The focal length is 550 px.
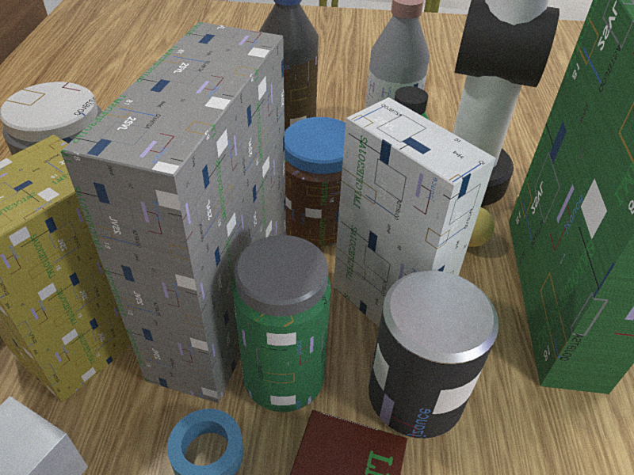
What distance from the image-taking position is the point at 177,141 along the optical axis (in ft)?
0.933

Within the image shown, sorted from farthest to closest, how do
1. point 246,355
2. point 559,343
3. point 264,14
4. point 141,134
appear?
point 264,14
point 559,343
point 246,355
point 141,134

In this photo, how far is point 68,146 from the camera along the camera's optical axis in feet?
0.913

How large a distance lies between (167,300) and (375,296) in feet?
0.598

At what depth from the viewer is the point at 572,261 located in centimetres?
40.2

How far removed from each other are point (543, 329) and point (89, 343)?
1.162 feet

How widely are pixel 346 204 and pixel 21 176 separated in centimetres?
22.4

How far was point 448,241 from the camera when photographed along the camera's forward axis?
376 millimetres

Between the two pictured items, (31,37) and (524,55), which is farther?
(31,37)

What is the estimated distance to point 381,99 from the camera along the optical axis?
576 mm

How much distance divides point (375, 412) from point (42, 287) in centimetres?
24.9

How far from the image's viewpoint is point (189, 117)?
30.0 cm

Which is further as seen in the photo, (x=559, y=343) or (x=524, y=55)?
(x=524, y=55)

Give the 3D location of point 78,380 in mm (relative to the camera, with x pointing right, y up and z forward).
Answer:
(-182, -109, 422)

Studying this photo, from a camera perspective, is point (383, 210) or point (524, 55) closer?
point (383, 210)

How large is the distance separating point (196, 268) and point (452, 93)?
55.3 centimetres

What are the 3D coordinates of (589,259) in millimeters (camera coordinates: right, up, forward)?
(184, -15, 374)

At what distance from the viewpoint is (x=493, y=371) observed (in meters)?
0.450

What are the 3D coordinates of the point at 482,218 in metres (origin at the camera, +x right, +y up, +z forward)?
(0.157, 0.018, 0.523)

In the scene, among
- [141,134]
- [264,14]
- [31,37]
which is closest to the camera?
[141,134]

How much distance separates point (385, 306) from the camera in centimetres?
35.8

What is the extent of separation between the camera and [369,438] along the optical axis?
37.6cm

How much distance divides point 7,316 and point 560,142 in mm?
425
